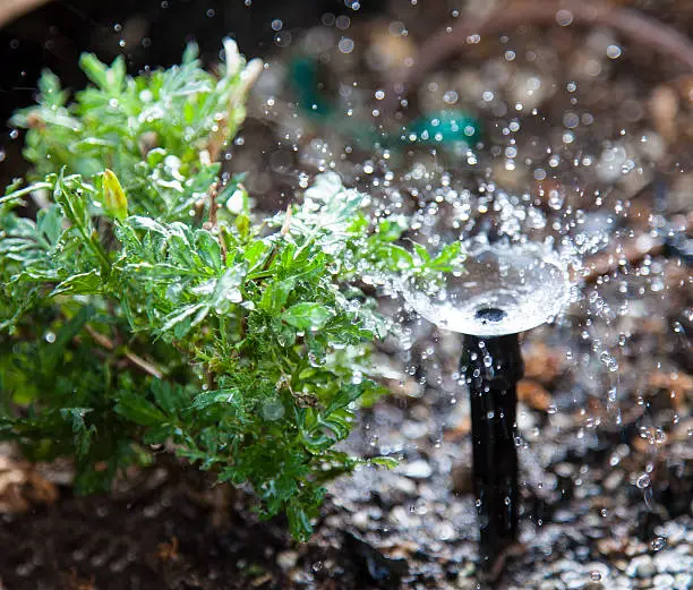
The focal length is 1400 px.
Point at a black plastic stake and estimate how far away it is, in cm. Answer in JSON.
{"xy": [495, 435], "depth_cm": 58.9}
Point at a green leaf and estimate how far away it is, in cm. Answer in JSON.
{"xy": [307, 316], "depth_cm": 50.3}
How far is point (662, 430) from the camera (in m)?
0.684
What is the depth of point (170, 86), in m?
0.616
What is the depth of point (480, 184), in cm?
84.4
